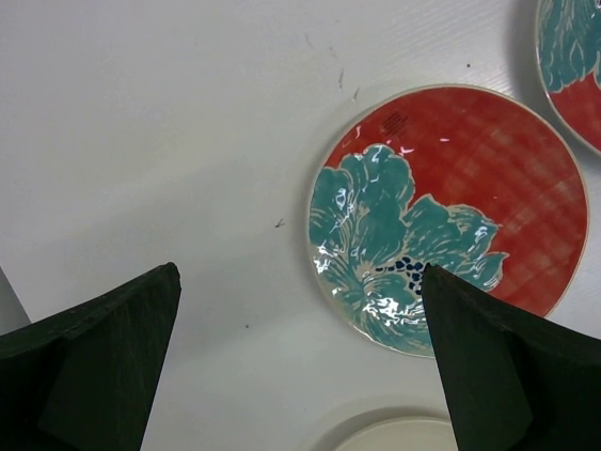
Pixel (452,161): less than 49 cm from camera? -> Yes
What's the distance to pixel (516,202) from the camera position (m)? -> 0.323 m
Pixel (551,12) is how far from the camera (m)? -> 0.290 m
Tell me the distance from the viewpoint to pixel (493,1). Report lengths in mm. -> 310 mm
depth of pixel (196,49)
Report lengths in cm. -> 33.8 cm
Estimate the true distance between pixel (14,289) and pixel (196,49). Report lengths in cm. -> 27.3 cm
